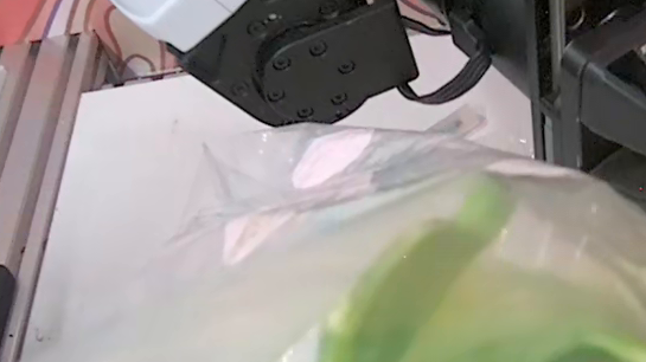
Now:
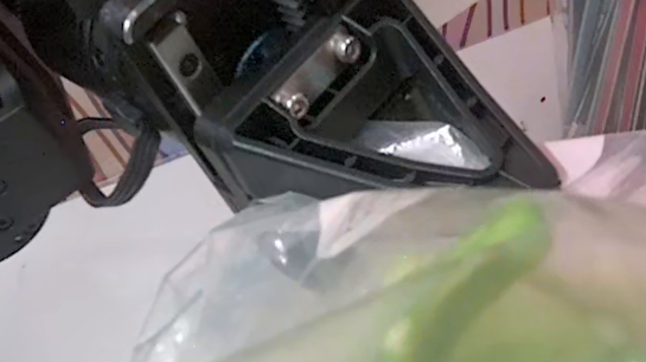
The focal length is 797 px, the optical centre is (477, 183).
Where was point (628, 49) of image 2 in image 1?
out of view
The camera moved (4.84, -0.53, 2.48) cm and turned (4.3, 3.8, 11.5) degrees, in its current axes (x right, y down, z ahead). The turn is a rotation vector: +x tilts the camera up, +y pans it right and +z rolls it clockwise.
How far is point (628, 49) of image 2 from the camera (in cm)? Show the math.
In image 1: out of view, so can't triangulate
Depth: about 42.5 cm
